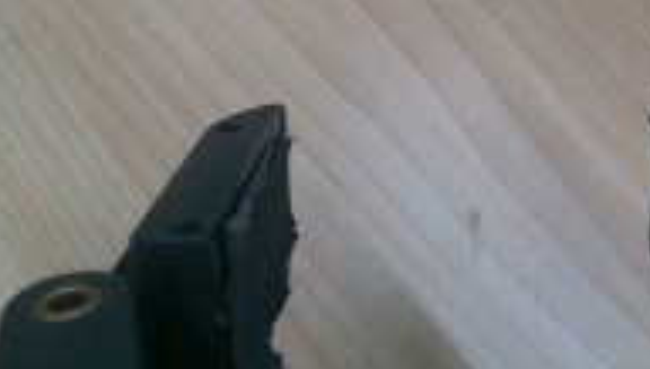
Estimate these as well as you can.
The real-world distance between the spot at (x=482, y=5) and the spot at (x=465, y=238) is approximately 5.7 cm.
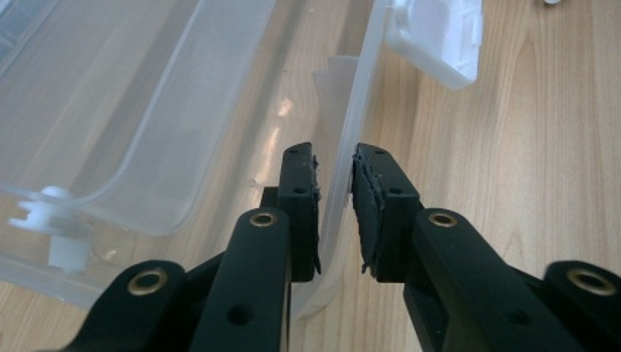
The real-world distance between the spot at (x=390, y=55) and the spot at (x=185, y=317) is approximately 22.6 cm.
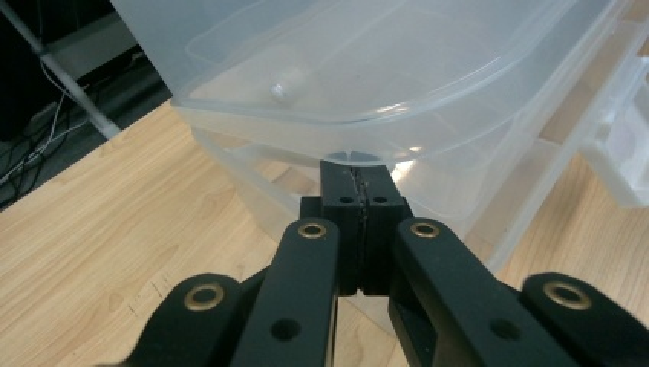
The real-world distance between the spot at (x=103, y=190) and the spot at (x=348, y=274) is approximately 32.2 cm.
